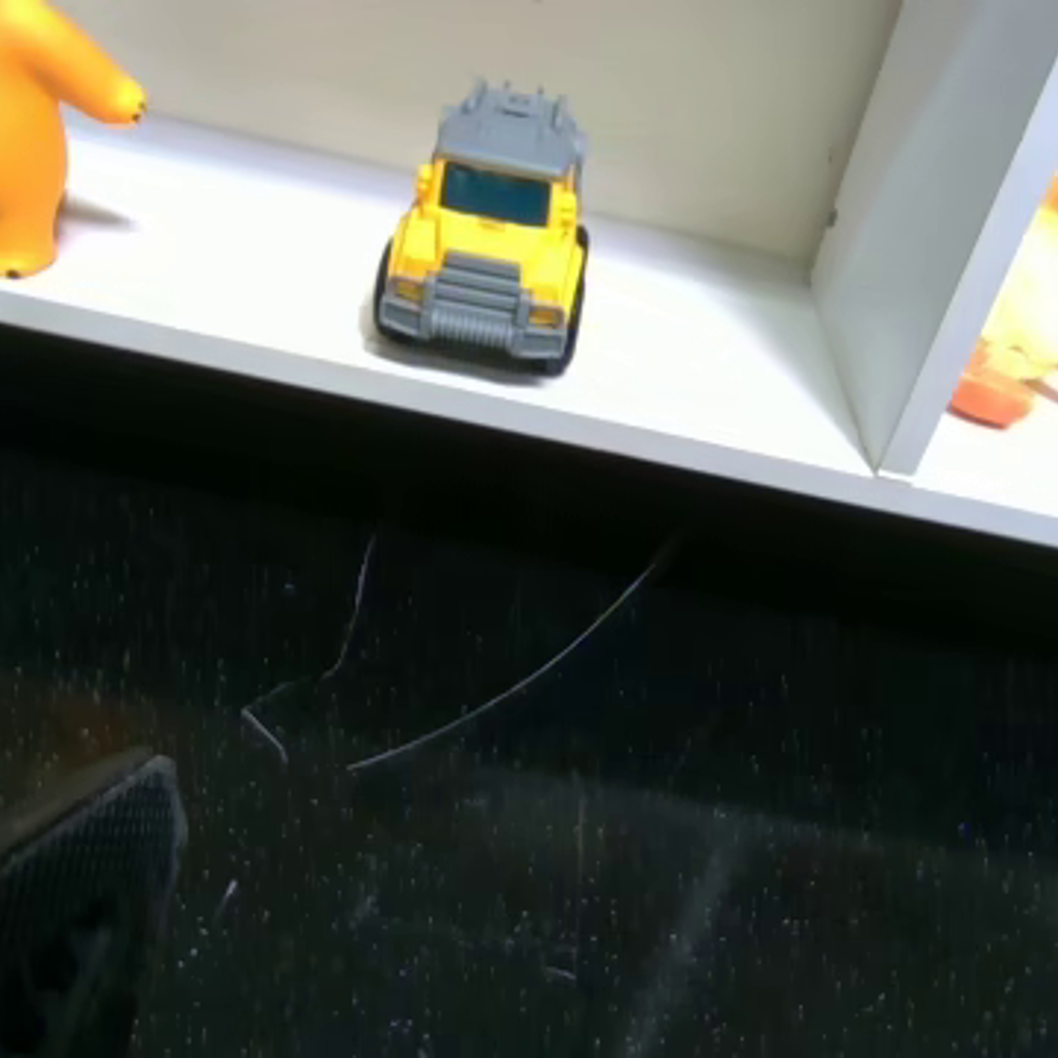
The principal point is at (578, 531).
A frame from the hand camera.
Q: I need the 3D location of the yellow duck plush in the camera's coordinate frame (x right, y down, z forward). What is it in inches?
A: [6.9, -3.1, 13.7]
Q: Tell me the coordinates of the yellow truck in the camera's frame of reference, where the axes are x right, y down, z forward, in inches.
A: [-1.0, -3.1, 10.8]
